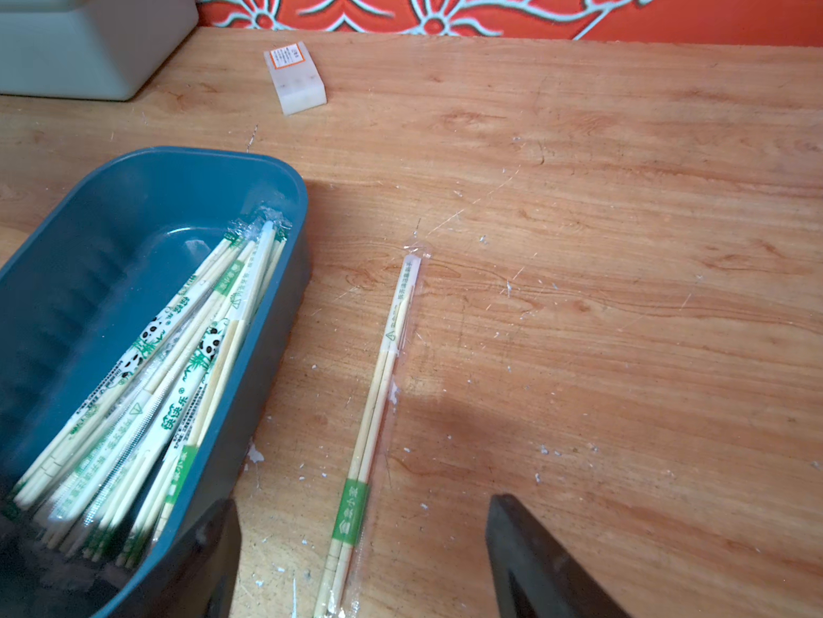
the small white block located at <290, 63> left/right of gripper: left
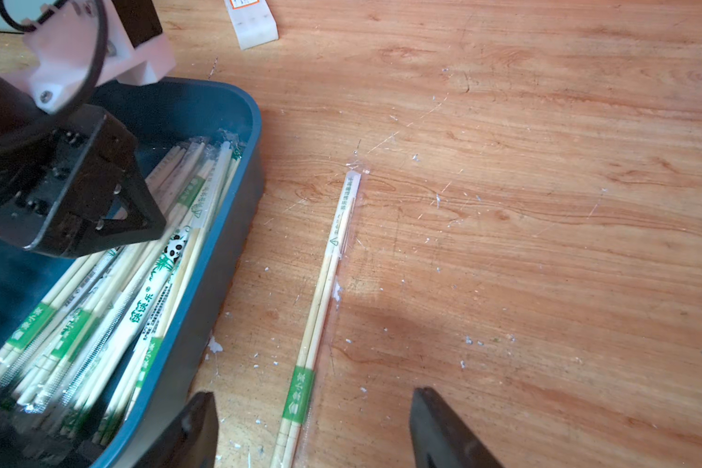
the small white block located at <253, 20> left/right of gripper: left
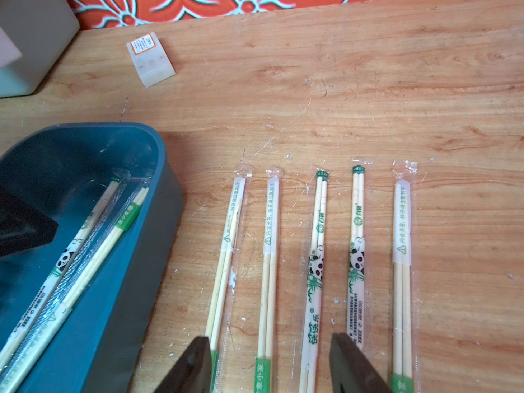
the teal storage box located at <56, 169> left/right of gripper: left
